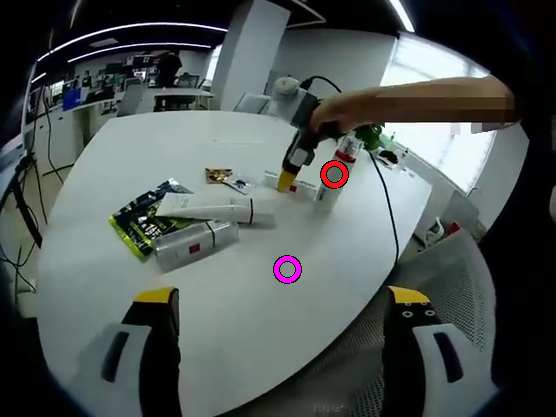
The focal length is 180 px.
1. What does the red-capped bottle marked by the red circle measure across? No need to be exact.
I'd say 5 centimeters.
